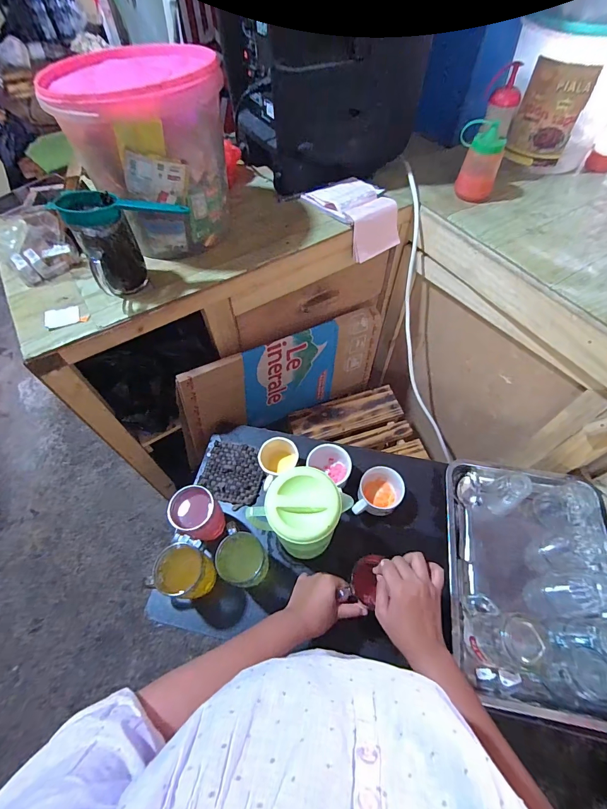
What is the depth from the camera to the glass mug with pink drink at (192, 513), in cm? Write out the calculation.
Edges: (166, 514), (224, 514)
True size parallel to the image plane ≈ 10.2 cm
Size in pixels = 224 - 166 = 58 px
Focal length ≈ 350 px
Distance = focal length * true size / size in pixels = 350 * 10.2 / 58 = 61.6 cm
